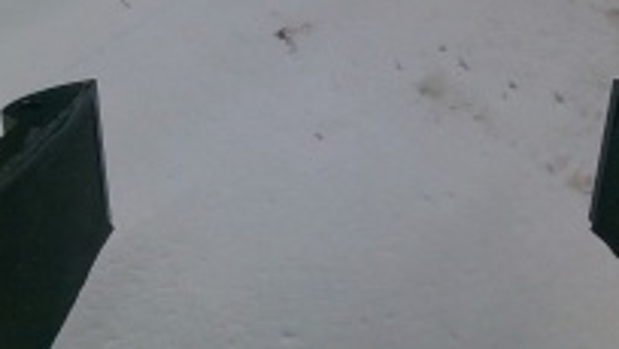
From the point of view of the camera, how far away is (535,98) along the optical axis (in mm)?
200

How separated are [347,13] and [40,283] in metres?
0.16

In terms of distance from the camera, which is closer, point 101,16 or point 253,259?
point 253,259

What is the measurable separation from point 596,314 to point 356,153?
0.07m

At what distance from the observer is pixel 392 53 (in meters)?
0.21

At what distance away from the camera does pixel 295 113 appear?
0.19 metres

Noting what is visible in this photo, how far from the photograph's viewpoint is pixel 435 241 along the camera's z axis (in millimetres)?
170

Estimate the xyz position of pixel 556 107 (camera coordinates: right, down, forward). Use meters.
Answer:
(0.074, -0.020, 0.198)

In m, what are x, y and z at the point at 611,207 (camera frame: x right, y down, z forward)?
(0.048, 0.005, 0.108)

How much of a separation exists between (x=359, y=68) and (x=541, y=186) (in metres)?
0.07

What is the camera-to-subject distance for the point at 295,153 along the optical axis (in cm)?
18.6

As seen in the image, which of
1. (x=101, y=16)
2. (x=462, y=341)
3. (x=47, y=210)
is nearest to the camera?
(x=47, y=210)

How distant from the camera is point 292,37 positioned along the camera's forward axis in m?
0.21

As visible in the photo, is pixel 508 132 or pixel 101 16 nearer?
pixel 508 132

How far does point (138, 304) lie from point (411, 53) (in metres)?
0.11

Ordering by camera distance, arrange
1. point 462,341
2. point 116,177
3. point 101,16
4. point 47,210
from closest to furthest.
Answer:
1. point 47,210
2. point 462,341
3. point 116,177
4. point 101,16

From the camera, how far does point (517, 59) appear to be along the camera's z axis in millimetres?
210

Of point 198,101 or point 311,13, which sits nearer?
point 198,101

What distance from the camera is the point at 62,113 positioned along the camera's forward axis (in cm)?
8.9

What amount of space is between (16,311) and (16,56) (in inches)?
6.03

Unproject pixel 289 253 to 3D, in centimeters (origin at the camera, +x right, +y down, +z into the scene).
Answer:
(-0.5, 1.9, 16.7)

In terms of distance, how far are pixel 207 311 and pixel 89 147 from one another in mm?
72

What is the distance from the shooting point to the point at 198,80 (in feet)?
0.66
